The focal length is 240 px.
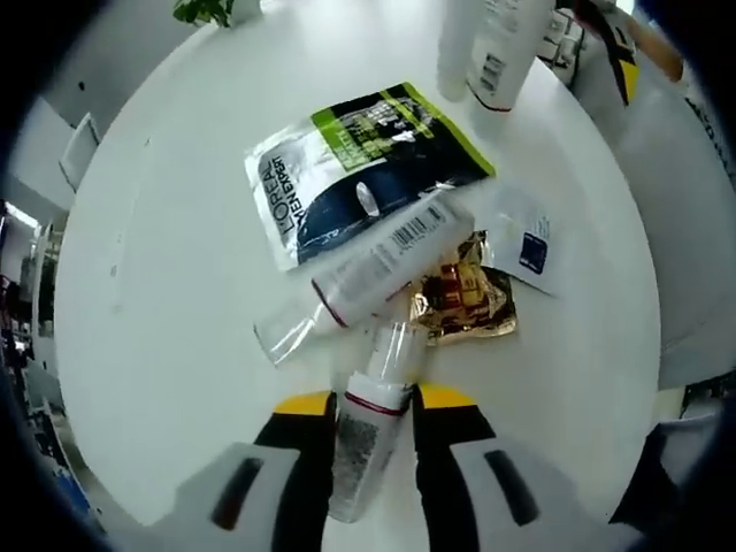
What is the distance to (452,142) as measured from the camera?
0.497ft

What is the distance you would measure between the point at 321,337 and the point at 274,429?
0.218ft

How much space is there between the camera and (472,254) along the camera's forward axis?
0.132 meters

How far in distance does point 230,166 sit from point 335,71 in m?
0.146

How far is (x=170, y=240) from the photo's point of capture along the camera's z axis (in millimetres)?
153

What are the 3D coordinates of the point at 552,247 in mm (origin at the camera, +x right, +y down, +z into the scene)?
(122, -19, 132)

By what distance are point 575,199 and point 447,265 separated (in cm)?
13.6

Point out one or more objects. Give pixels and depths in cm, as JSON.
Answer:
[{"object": "white bottle", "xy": [366, 443], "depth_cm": 10.0}, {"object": "gold packet", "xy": [466, 299], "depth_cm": 12.6}, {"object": "white tube", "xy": [391, 259], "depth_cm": 10.6}, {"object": "white table", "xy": [173, 346], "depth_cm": 13.3}]

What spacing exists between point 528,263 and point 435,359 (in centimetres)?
8.2

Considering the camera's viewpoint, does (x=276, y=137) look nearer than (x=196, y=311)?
No

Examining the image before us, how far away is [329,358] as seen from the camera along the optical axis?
5.01 inches

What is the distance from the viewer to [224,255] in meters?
0.145

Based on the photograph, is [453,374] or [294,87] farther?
[294,87]

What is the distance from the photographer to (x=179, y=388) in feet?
0.413

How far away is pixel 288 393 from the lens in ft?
0.406

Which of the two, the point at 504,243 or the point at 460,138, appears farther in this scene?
the point at 460,138

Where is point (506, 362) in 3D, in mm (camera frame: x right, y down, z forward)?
(78, 51, 120)

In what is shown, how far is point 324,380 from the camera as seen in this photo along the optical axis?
0.125 metres
